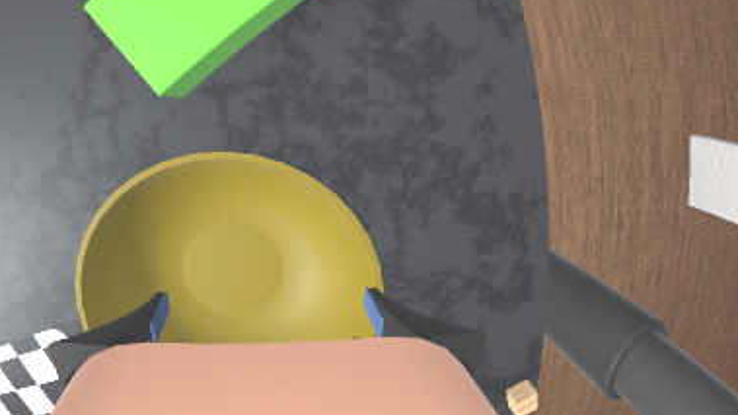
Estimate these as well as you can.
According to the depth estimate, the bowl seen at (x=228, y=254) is 22.1 cm from the camera.
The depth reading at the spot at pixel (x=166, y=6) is 13.9 cm.
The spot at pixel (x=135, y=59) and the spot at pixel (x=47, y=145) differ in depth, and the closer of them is the spot at pixel (x=135, y=59).
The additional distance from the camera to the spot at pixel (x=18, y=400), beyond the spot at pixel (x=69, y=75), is 3.6 cm.
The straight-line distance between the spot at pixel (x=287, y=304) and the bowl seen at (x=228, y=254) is 4.7 cm.
